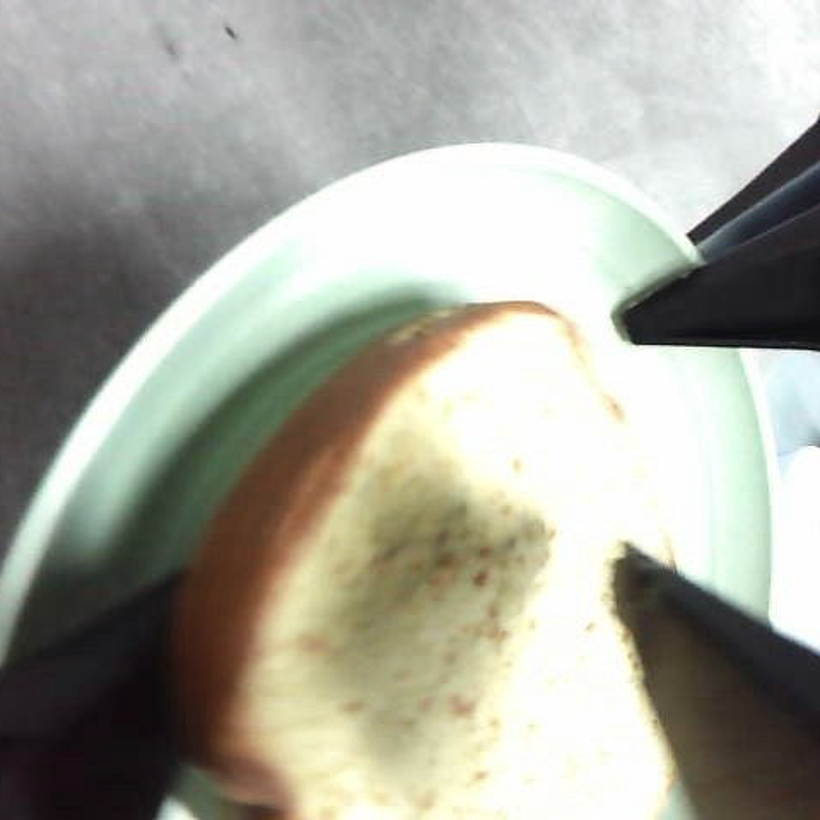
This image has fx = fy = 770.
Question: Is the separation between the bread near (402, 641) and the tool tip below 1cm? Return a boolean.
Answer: False

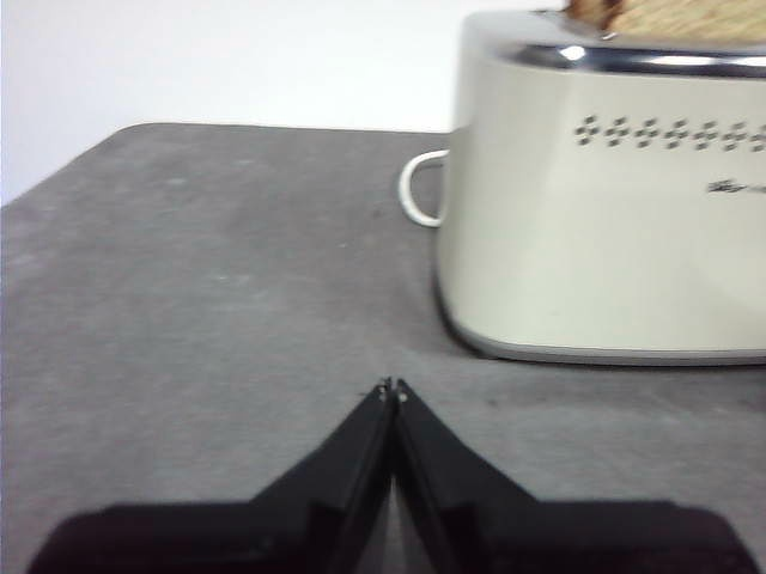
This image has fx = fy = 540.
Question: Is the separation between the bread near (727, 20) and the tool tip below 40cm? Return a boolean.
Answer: True

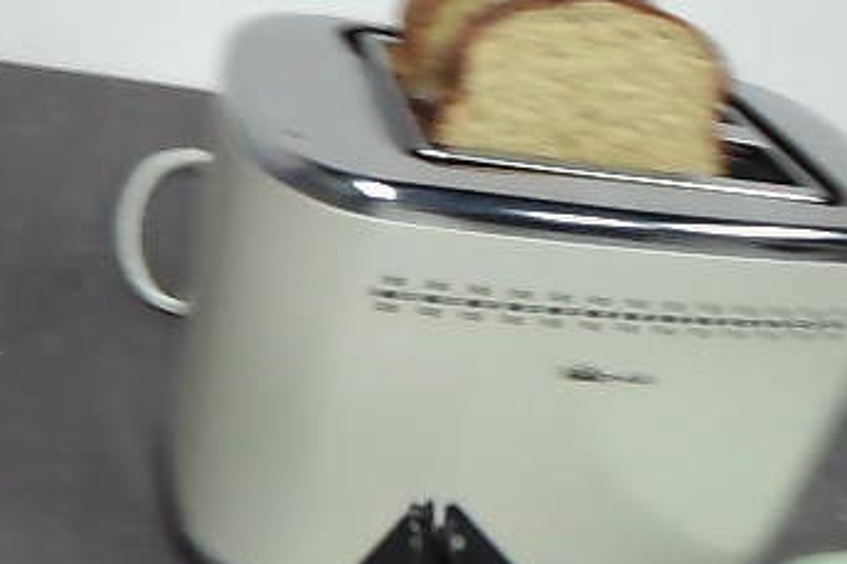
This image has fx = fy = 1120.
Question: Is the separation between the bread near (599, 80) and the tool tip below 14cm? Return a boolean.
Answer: False

